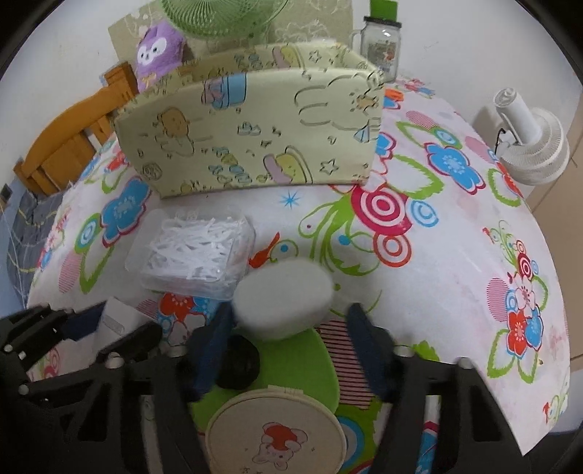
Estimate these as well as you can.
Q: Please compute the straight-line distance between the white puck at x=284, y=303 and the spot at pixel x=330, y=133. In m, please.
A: 0.109
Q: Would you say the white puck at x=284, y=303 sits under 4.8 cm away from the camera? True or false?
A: False
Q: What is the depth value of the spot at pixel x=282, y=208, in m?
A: 0.173
